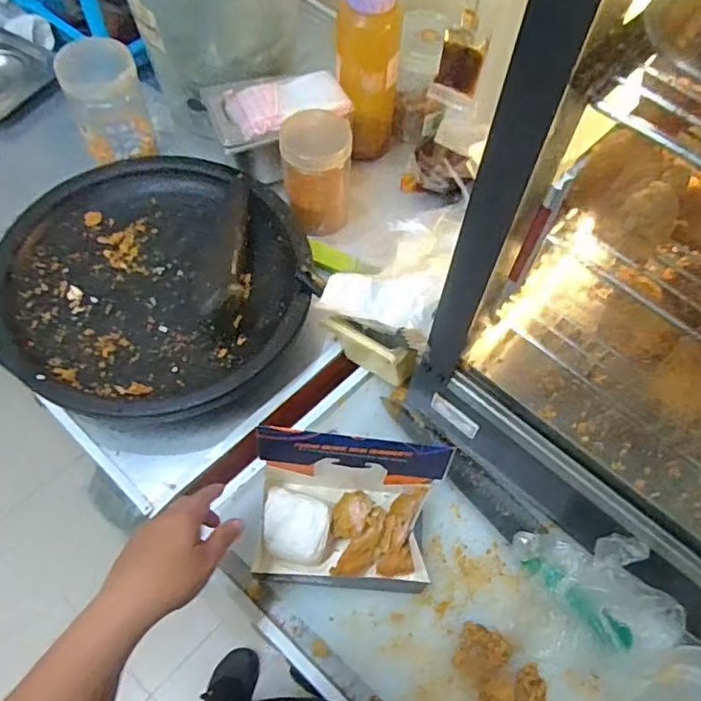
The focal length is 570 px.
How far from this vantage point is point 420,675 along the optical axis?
0.53 m

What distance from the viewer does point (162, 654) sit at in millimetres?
1199

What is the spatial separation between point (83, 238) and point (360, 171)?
407 mm

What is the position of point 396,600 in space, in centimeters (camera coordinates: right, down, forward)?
(4.9, 26.3, 56.0)

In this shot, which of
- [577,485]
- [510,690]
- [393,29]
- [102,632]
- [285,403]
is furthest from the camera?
[393,29]

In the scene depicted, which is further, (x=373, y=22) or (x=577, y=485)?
(x=373, y=22)

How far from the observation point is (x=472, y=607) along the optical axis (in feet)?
1.88

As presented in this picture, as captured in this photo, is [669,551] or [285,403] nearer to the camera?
[669,551]

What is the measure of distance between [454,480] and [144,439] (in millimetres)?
363

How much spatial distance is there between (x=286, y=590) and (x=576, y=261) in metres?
0.42

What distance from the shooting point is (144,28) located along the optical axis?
0.81 metres

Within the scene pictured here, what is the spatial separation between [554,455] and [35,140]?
86.2cm

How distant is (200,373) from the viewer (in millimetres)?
650

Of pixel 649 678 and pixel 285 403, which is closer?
pixel 649 678

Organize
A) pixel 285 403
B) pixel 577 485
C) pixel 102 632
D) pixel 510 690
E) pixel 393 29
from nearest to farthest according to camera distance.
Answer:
pixel 102 632 < pixel 510 690 < pixel 577 485 < pixel 285 403 < pixel 393 29

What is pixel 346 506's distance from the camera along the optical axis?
0.57m

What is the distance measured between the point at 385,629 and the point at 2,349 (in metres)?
0.51

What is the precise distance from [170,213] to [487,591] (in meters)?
0.61

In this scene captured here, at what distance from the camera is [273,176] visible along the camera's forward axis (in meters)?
0.88

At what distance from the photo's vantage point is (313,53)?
0.99 metres

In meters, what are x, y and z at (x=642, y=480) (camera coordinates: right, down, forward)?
(0.278, 0.127, 0.528)

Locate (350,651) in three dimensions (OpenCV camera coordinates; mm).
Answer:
(1, 307, 537)

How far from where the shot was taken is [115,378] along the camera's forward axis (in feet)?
2.10
